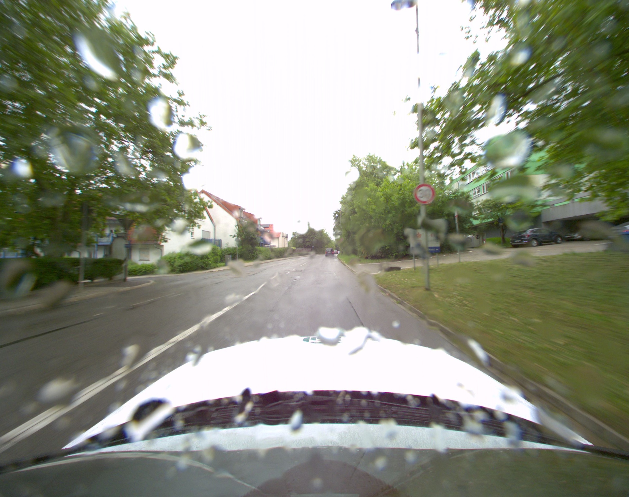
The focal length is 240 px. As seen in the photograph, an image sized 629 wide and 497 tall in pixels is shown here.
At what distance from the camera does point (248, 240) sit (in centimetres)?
3408

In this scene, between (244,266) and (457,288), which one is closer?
(457,288)

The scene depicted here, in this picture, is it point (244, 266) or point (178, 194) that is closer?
point (178, 194)

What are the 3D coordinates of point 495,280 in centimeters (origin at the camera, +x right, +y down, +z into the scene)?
(550, 104, 732)

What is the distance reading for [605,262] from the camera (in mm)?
8069

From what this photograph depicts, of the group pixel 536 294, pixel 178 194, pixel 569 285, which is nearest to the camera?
pixel 536 294

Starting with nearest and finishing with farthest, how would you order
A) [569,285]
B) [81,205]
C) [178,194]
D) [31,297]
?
[569,285] → [31,297] → [81,205] → [178,194]

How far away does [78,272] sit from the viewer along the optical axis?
11.1 metres

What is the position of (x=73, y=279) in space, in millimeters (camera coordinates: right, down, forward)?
(-10848, 1429, 10405)

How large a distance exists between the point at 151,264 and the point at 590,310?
2954cm

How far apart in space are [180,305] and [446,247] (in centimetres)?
2120

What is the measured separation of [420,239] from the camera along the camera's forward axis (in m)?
12.2

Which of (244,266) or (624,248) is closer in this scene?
(624,248)

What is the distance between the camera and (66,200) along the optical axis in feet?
30.2

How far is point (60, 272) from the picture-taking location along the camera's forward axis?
10.0 meters

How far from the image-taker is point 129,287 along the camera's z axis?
10604 mm

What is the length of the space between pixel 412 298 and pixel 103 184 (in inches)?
475

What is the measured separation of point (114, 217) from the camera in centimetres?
1216

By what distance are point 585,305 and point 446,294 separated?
2.46m

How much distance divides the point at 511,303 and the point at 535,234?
71.4ft

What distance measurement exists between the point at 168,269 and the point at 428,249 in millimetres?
23639

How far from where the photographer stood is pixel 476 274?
8.73 meters

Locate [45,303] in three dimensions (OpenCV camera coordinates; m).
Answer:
(-8.72, 1.77, 7.50)
